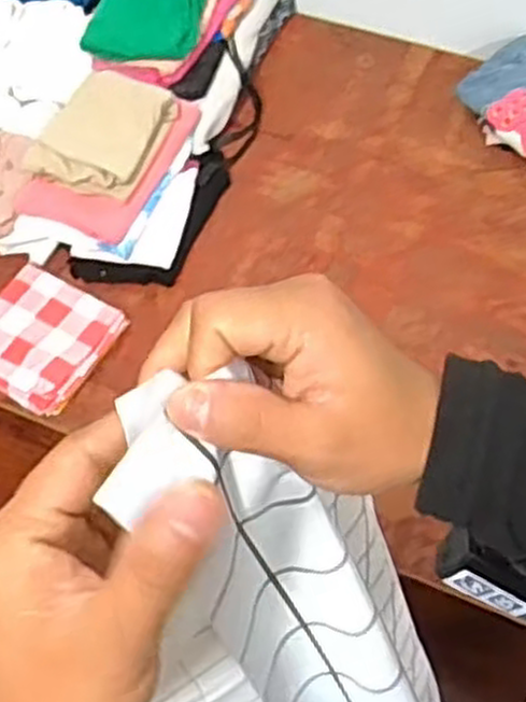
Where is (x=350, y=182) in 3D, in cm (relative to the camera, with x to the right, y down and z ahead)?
(14.1, -27.3, 135.2)

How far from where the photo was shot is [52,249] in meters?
1.325

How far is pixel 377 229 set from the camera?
1300mm

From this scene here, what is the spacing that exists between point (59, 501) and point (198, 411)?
0.053 metres

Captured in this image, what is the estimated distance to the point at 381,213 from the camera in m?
1.314

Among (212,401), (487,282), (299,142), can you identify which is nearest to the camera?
(212,401)

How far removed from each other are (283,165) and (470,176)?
31.2 centimetres

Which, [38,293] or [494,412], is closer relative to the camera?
[494,412]

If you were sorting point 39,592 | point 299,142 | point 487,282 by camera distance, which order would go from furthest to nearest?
1. point 299,142
2. point 487,282
3. point 39,592

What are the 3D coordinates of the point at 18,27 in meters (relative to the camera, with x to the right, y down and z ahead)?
(-0.409, -0.545, 1.422)

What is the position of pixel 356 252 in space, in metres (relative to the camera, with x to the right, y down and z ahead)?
(0.142, -0.151, 1.276)

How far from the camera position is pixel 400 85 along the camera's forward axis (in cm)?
144.8

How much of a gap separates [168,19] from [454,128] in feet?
1.648

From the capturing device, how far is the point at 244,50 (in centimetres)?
143.1

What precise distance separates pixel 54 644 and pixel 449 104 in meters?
1.327

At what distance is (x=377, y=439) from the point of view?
296mm

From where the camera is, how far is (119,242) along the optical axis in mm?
1285

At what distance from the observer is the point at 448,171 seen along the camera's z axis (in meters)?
1.398

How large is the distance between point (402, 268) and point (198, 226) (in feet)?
1.067

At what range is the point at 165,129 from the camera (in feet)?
4.299

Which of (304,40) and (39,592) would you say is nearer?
(39,592)

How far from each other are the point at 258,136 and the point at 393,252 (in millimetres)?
339

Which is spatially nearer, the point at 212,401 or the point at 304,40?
the point at 212,401
